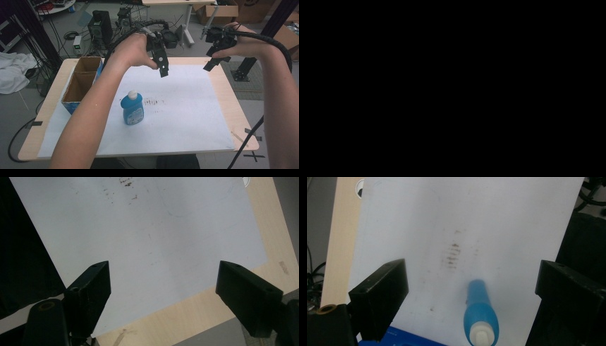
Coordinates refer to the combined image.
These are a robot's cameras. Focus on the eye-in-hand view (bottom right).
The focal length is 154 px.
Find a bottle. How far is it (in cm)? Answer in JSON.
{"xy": [481, 313], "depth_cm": 21.9}
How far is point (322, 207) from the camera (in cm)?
117.0
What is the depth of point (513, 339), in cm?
39.1
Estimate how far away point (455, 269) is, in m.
0.385
